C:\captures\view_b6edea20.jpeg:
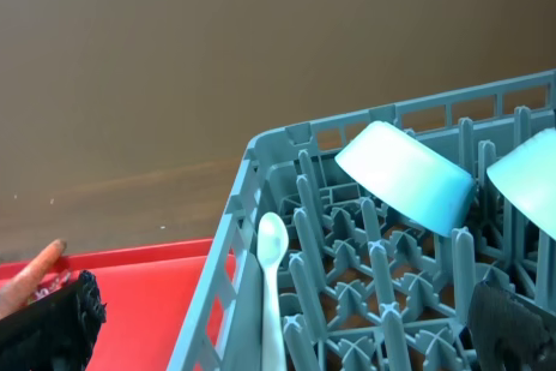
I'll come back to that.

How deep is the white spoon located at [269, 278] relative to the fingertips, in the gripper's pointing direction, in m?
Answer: 0.179 m
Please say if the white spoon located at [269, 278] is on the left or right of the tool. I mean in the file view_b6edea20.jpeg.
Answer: left
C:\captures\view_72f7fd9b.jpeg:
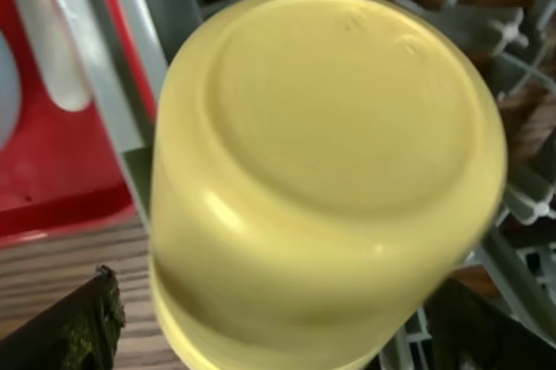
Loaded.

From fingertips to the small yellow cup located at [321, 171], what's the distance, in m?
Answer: 0.037 m
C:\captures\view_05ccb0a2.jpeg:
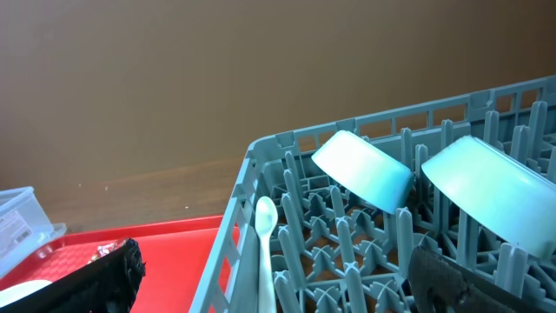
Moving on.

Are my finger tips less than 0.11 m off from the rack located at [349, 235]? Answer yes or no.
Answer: no
